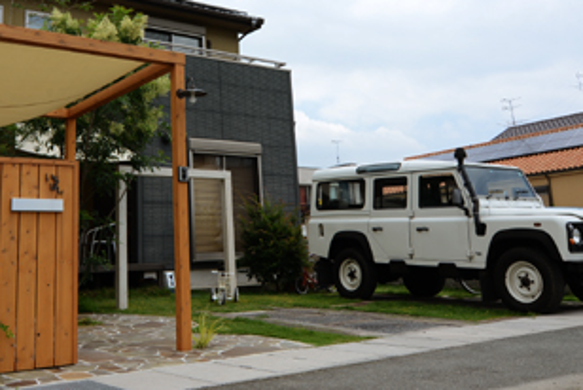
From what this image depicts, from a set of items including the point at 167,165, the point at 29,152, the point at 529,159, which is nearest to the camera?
the point at 29,152

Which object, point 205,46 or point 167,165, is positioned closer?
point 167,165

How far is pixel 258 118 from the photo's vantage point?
1436 cm

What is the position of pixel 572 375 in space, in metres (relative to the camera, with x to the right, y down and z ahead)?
(1.90, 1.21, 4.75)

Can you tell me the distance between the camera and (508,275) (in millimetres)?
8678

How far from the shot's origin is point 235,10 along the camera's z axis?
1540 cm

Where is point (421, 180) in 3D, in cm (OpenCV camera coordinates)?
(184, -23, 949)

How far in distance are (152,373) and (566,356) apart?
323cm

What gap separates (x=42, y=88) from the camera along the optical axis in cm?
574

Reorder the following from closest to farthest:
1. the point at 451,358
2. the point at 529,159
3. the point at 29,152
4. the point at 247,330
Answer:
1. the point at 451,358
2. the point at 247,330
3. the point at 29,152
4. the point at 529,159

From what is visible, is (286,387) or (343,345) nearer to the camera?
(286,387)

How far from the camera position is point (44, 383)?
4559 mm

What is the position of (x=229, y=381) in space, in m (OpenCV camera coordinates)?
(-0.42, 1.24, 4.51)

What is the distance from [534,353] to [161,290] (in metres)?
7.75

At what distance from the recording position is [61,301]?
5221mm

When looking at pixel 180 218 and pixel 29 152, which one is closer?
pixel 180 218

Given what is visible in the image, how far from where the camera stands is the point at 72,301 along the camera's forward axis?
5.31 metres

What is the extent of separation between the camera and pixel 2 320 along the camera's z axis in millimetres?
4865

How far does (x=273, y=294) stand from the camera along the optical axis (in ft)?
39.7

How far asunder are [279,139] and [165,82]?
4268 millimetres

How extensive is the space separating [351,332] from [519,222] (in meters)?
2.80

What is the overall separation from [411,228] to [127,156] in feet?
14.4

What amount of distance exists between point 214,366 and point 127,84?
2784 millimetres
